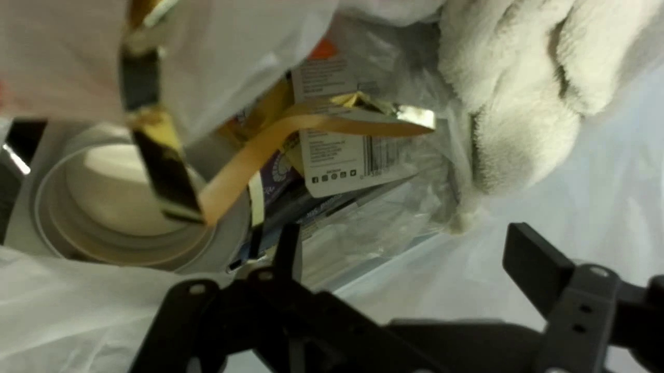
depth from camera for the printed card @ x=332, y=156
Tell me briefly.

Measured from the camera, the printed card @ x=332, y=156 is 0.182 m away.

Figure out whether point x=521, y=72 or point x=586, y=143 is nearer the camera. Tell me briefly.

Between point x=586, y=143 and point x=521, y=72, the lens is nearest to point x=521, y=72.

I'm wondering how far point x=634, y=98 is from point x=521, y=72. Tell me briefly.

The segment joining point x=521, y=72 and point x=634, y=98 has a length of 0.073 m.

